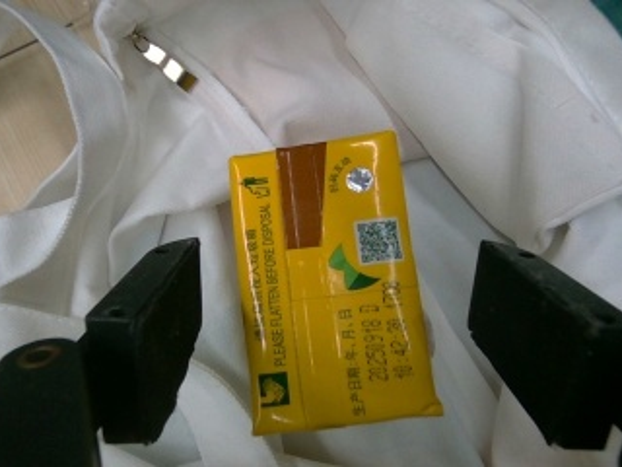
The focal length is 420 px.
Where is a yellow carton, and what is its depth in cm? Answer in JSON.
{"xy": [331, 304], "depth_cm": 9.1}
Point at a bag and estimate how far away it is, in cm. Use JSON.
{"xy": [554, 152], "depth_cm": 15.7}
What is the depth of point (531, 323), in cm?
7.9
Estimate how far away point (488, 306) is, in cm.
9.4
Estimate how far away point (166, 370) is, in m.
0.077
